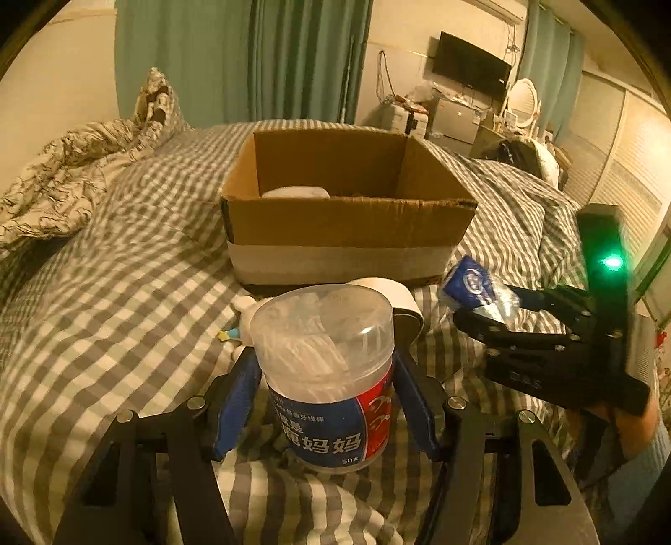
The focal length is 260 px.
What's the z-distance of the open cardboard box near <347, 206> from the camera? (Unit: cm)
Don't guess: give "missing" if it isn't shown.
18 cm
Which one is less deep in the scene, the spot at pixel <404, 334> or the spot at pixel <297, 89>?
The spot at pixel <404, 334>
Tell me the distance from the viewpoint to the spot at pixel <425, 239>. (Unit: cm)
21 cm
